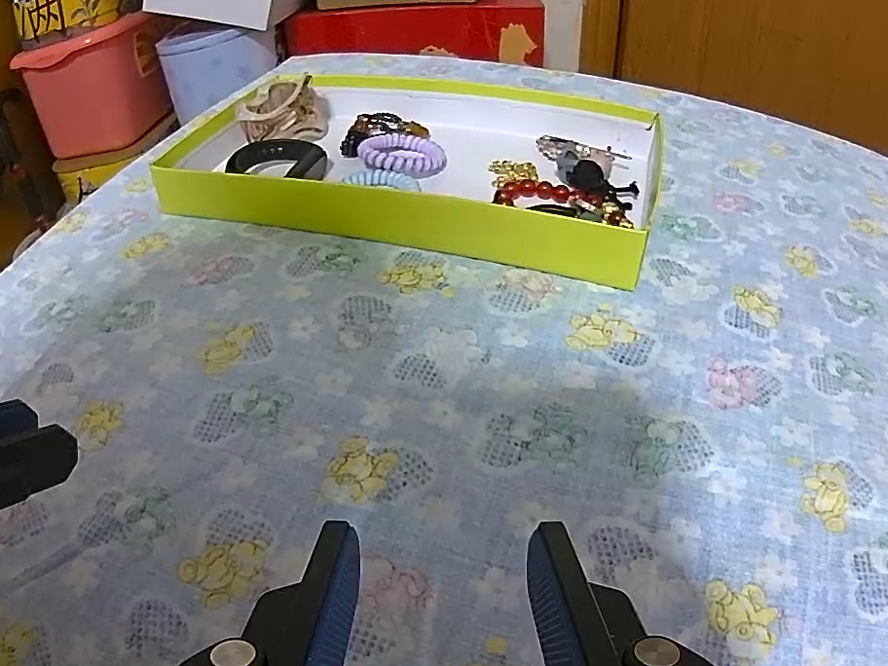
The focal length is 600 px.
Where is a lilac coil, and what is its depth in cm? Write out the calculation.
Location: (396, 151)
Opposite edges: (358, 145), (446, 161)
Size in the image = √((446 − 358)² + (161 − 145)²) = 89 px
Actual size ≈ 5.2 cm
Depth = focal length × actual size / size in the image = 600 × 5.2 / 89 = 35.1 cm
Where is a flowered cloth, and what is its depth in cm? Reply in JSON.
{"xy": [775, 441], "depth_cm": 20.3}
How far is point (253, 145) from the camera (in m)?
0.330
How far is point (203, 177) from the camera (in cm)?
29.3
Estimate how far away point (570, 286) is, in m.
0.264
